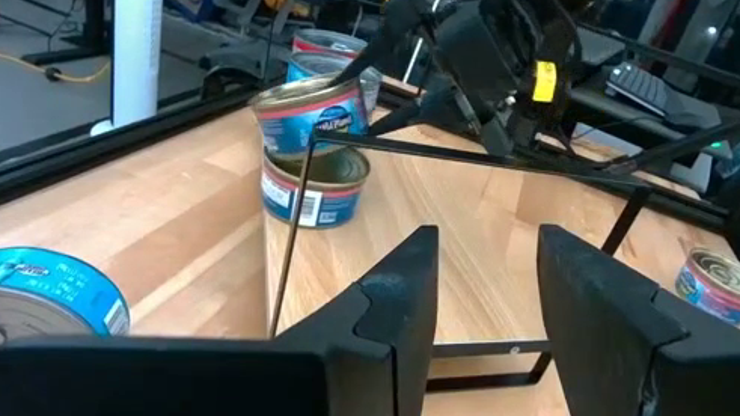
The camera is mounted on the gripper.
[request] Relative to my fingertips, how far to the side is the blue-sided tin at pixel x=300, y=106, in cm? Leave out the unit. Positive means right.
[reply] -10.8
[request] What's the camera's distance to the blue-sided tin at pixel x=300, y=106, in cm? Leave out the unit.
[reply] 34.7
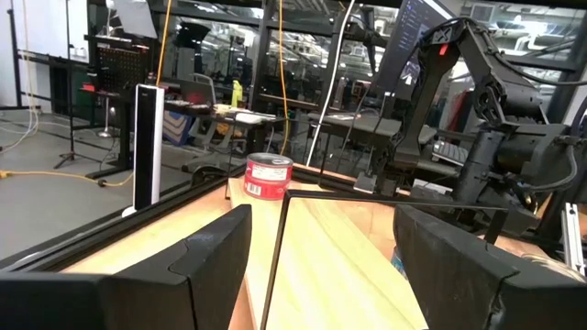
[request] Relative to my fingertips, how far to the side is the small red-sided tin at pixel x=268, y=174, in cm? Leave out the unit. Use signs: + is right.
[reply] -6.0
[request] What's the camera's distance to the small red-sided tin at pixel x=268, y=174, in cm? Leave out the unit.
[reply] 51.9
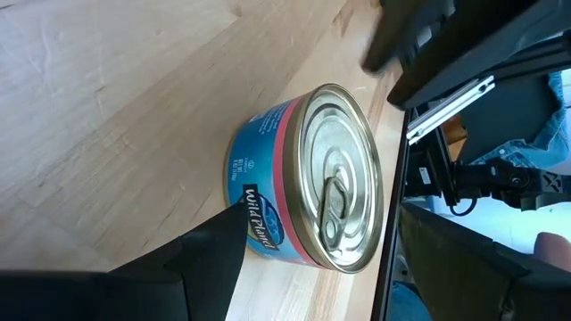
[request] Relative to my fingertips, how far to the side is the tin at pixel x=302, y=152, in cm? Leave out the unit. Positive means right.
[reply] -0.5
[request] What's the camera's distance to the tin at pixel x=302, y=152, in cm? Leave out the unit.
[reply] 10.8
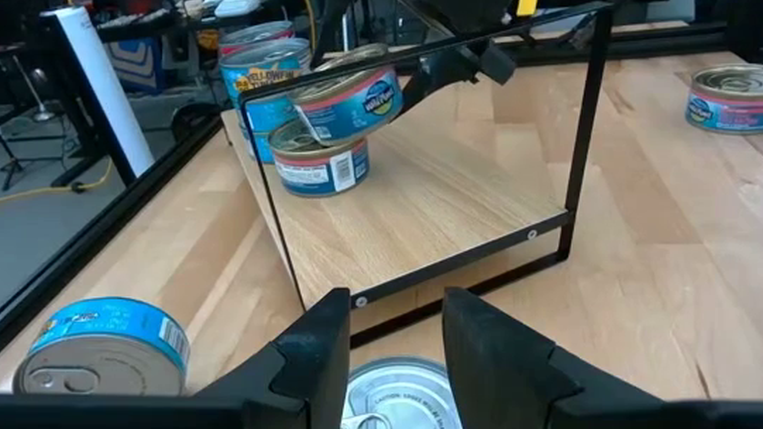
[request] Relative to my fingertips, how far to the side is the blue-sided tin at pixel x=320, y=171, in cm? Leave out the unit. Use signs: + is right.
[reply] -4.1
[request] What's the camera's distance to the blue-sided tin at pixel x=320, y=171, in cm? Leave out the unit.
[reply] 36.9
